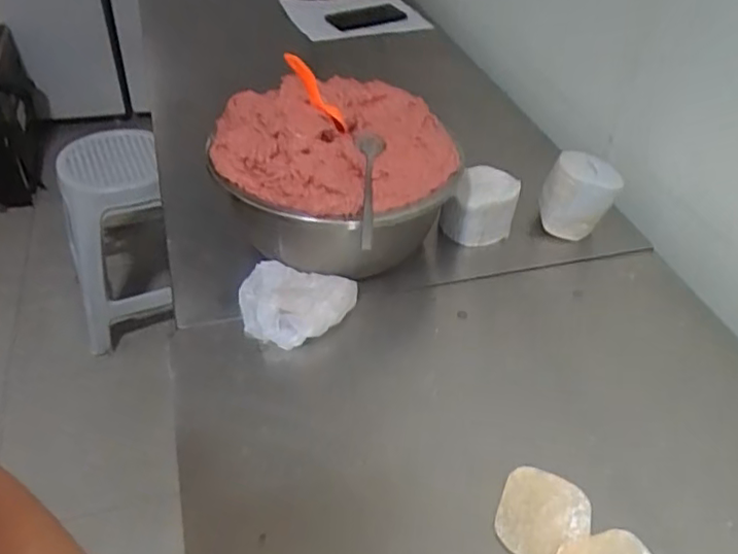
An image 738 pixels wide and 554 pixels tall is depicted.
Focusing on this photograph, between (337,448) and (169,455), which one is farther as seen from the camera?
(169,455)

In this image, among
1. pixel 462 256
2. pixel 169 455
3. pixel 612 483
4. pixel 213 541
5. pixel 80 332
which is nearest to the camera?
pixel 213 541

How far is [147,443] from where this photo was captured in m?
1.536

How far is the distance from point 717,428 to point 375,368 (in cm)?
33.7

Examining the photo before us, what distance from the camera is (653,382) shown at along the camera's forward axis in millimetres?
659

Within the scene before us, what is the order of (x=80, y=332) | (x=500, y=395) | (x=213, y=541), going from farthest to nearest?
(x=80, y=332) → (x=500, y=395) → (x=213, y=541)

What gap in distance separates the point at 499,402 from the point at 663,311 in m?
0.246

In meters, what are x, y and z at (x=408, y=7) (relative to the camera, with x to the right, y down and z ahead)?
(0.098, -0.677, 1.593)

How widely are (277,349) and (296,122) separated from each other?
240 mm

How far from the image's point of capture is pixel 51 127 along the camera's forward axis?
7.622 feet

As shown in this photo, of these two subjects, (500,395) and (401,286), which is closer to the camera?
(500,395)

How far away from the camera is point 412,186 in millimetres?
676

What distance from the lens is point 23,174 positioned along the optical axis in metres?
2.063

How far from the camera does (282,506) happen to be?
1.748 ft

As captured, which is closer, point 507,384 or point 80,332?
point 507,384

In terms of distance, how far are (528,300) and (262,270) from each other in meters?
0.310

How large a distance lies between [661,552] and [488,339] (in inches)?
10.04

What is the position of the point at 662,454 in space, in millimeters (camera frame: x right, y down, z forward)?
(277, 167, 598)

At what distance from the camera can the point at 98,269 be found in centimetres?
154.5

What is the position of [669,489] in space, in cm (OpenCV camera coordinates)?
(27.1, 19.2, 57.2)

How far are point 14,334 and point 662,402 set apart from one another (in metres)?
1.659

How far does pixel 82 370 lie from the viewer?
1.670m

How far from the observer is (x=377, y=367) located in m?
0.649
